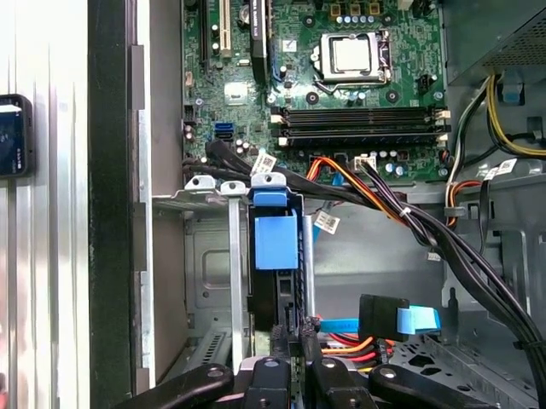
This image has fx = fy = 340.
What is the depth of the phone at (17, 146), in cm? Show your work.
True span ≈ 7.8 cm
Edge pixels: (17, 95), (17, 176)
Apparent span = 176 - 95 = 81 px
Distance from the camera = focal length · true span / apparent span = 340 · 7.8 / 81 = 32.7 cm
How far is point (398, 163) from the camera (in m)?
0.31
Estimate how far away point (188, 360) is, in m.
0.25
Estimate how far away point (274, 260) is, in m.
0.17
